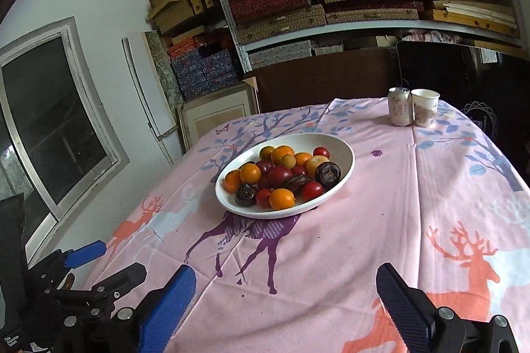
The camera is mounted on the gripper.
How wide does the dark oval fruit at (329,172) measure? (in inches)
Around 1.6 inches.
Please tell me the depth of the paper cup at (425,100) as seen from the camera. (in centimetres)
Around 41.2 centimetres.
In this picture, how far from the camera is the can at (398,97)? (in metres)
Around 0.448 metres.
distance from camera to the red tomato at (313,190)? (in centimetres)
Around 33.4 centimetres.
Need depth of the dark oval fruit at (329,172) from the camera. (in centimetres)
Around 34.5 centimetres.
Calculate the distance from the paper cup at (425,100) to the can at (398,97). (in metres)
Around 0.066 metres.
